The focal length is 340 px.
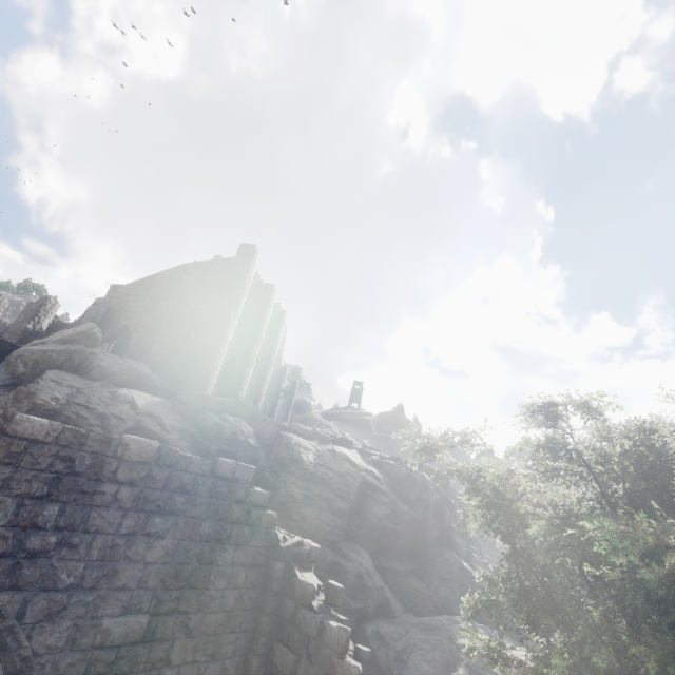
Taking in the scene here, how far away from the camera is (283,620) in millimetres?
7750

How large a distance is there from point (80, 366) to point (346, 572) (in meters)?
15.1

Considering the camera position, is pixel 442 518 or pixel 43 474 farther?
pixel 442 518

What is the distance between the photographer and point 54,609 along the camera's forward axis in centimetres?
544

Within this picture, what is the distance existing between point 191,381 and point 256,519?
14.9 metres

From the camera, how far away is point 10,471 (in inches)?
211

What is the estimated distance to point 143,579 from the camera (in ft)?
21.0

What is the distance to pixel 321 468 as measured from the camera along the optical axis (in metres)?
16.8

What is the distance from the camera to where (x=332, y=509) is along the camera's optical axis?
15.6m

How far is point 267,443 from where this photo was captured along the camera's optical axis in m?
17.7

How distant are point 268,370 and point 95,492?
25.5 m

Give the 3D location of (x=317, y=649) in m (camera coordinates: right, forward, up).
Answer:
(-0.40, 6.88, -6.35)

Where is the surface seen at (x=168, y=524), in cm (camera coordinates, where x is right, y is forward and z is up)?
(-343, 683, -379)

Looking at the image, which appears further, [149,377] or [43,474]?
[149,377]

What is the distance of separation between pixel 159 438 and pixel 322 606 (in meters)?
9.73

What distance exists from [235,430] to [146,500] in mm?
9289

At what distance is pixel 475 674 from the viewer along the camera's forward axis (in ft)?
43.1

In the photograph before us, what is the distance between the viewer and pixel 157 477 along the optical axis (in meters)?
6.84

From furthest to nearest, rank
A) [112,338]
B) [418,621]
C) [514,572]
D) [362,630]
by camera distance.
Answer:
[112,338]
[418,621]
[362,630]
[514,572]

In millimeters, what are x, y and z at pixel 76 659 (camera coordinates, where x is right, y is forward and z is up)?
(-4272, 5523, -5273)

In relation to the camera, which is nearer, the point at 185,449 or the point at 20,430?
the point at 20,430

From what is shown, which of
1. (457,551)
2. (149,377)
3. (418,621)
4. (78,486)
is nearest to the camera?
(78,486)

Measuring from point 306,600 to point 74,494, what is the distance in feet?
17.3
